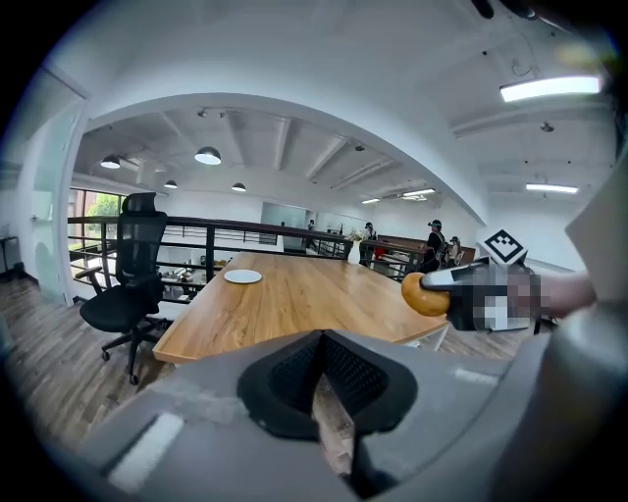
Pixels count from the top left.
Input: Could you check which is nearer to the camera, point (261,125) or the white plate at pixel (243,278)?
Output: the white plate at pixel (243,278)
Input: What is the range offset of point (381,121) behind point (279,329)?
Output: 39.9 in
Input: For this image, determine the depth of point (194,225).
Output: 39.6 in
Input: point (197,148) vs point (261,285), which is further away
Output: point (197,148)
